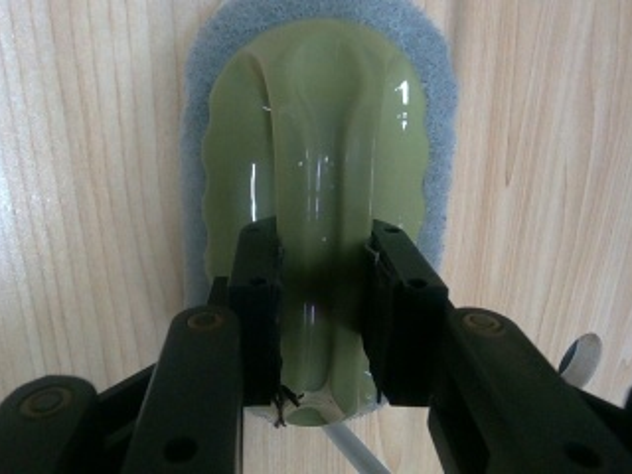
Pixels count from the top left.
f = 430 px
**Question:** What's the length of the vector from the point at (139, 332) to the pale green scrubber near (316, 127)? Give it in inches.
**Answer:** approximately 4 inches

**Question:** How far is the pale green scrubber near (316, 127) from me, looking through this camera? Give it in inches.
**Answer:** approximately 4 inches

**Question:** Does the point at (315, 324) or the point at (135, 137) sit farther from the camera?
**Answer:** the point at (135, 137)

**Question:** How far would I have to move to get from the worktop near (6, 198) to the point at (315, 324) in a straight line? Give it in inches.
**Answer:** approximately 4 inches

